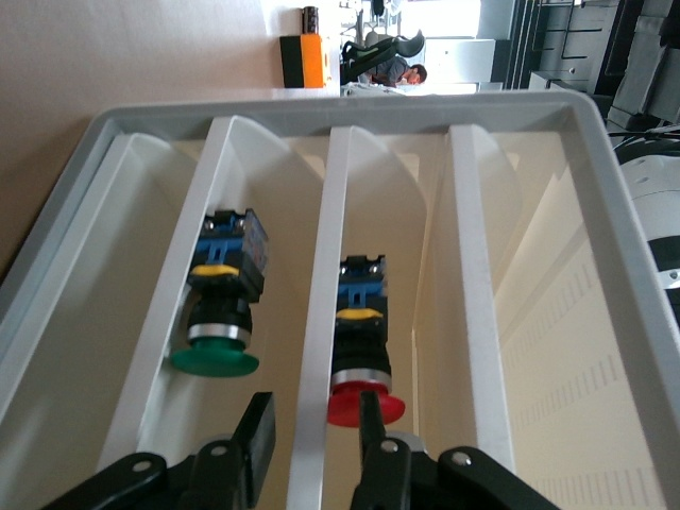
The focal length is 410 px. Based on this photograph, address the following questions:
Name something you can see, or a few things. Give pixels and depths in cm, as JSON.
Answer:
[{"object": "button", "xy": [362, 368], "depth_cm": 17.7}, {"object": "drawer", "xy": [595, 137], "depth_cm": 20.6}]

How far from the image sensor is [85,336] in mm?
208

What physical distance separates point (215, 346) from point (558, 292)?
0.619ft

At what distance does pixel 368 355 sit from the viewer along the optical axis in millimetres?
180

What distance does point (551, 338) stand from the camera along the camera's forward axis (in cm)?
24.5

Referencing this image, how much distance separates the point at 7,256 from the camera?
0.648 feet

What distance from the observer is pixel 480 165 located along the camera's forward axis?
240 millimetres

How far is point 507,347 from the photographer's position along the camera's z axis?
31.5cm

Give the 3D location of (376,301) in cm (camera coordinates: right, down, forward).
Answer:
(1.6, 2.0, 19.4)

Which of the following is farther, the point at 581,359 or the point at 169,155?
the point at 169,155

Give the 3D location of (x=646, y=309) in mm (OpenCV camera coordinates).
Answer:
(118, 19, 158)

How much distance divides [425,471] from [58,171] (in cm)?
23.9

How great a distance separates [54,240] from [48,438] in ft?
0.308

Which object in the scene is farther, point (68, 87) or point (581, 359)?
point (68, 87)

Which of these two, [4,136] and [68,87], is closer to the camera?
[4,136]

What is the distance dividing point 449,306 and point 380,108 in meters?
0.116

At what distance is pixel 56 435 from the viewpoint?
0.188 m

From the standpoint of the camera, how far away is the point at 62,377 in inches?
7.65
